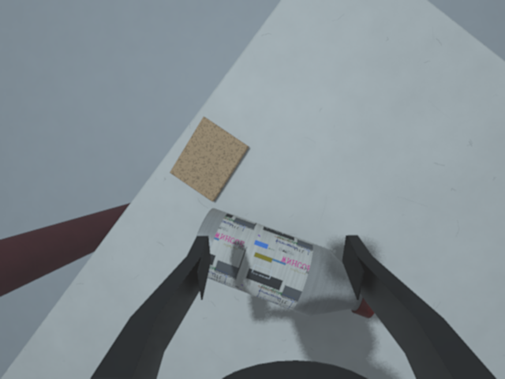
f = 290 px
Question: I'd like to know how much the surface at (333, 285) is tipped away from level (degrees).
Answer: 37°

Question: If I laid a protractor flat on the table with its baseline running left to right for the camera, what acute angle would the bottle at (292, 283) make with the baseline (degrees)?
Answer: 18°

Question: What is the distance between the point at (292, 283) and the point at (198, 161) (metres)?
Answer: 0.15 m

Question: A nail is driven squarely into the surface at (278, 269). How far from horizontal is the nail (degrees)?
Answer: 74°

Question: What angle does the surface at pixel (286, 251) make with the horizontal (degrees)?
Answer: 48°

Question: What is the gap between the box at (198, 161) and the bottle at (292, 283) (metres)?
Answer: 0.01 m

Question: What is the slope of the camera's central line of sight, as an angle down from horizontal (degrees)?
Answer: 81°

